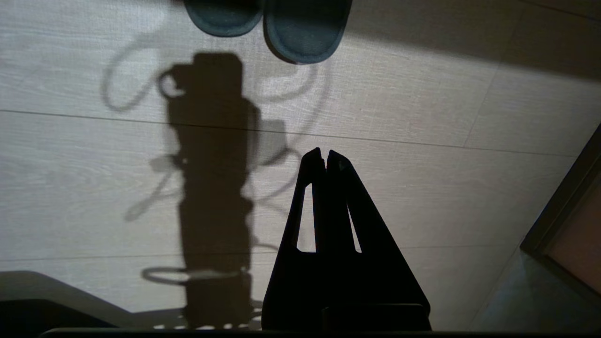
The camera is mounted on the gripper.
What's the depth to the dark-framed panel at (563, 220)? Tell me briefly. Answer: The camera sees the dark-framed panel at (563, 220) at a depth of 55.9 cm.
Determine whether the surface at (576, 161) is positioned farther from the camera than the surface at (210, 184). Return a boolean. Answer: true
Guess how far the surface at (277, 202) is from the lens. Tell me briefly. Answer: The camera is separated from the surface at (277, 202) by 42.6 cm.
The dark-framed panel at (563, 220) to the surface at (136, 126), how far? Tell me briefly. Answer: The distance of the dark-framed panel at (563, 220) from the surface at (136, 126) is about 72.8 cm.
is the surface at (81, 317) more distant from the lens than the surface at (136, 126)
Return a boolean. Answer: true
is the surface at (473, 276) closer than 100 cm to the camera
Return a boolean. Answer: true
Does the gap between the lens and the surface at (242, 194) exceed 80 cm? Return a boolean. Answer: false
